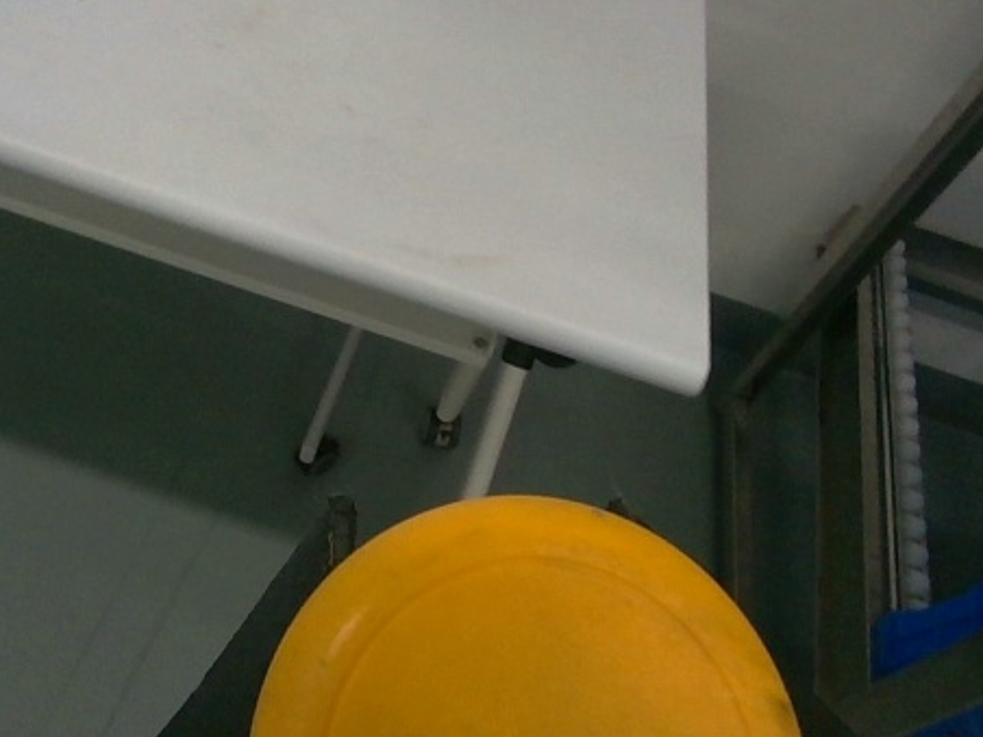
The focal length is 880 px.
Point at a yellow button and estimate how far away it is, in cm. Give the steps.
Location: (531, 670)
Edges: (270, 668), (775, 668)
Size in the image = 775 - 270 = 505 px
Physical size ≈ 4.0 cm
Distance from the camera = focal length * physical size / size in the image = 880 * 4.0 / 505 = 7.0 cm
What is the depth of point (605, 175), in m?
0.59
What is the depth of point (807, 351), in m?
1.28
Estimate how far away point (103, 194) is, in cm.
49.4
